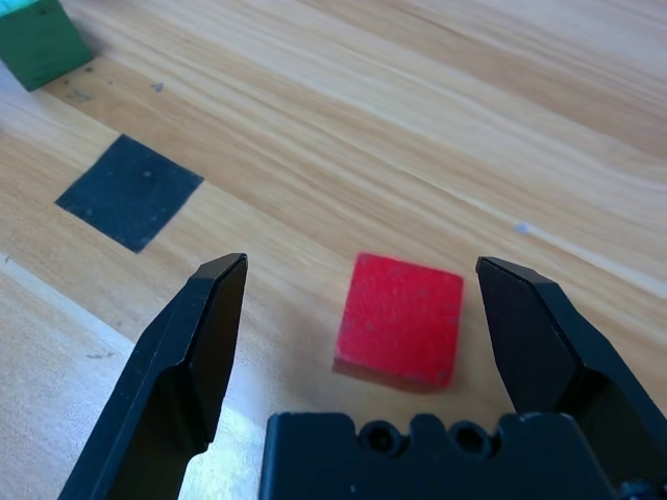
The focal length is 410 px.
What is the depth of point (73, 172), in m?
0.208
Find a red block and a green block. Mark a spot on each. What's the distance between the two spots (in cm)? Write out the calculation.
Red block: at (399, 327), depth ~ 16.2 cm
Green block: at (43, 46), depth ~ 21.7 cm
Gap across the image ~ 22.6 cm
Depth gap = 21.7 - 16.2 = 5.5 cm
Total distance = sqrt(gap across the image**2 + depth gap**2) = sqrt(22.6**2 + 5.5**2) = 23.3 cm
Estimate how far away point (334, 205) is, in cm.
19.7
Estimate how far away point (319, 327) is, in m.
0.171
